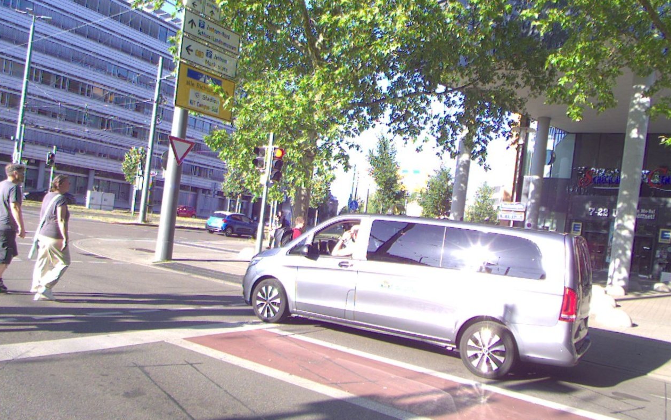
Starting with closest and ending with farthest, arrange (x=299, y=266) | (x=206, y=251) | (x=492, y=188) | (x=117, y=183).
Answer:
(x=299, y=266), (x=206, y=251), (x=492, y=188), (x=117, y=183)

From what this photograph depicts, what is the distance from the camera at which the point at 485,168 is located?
20.0 meters

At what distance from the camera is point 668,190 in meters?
35.1

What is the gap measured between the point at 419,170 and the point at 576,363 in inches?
1734

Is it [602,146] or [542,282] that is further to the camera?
[602,146]

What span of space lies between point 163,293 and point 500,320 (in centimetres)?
625

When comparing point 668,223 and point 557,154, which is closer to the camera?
point 668,223

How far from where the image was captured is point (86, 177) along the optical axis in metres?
64.8

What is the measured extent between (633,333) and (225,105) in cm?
1207

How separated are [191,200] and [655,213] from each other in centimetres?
6316

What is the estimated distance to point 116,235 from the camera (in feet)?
74.9

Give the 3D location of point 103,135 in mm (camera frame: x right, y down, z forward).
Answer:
(-28559, -8791, 65065)

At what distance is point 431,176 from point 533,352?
41.0 meters

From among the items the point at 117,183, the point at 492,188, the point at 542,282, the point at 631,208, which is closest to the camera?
the point at 542,282

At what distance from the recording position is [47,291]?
25.1 ft

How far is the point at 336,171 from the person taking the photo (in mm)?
17090

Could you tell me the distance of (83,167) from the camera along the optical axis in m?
63.3

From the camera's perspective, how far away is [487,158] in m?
19.9

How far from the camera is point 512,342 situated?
20.5 ft

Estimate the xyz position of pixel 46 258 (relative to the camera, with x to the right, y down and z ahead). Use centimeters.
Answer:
(-413, 67, 750)

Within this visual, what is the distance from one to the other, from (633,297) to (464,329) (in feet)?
58.5

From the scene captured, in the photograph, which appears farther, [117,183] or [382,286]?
[117,183]

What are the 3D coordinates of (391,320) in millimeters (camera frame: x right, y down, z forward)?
(751, 1442, 7067)
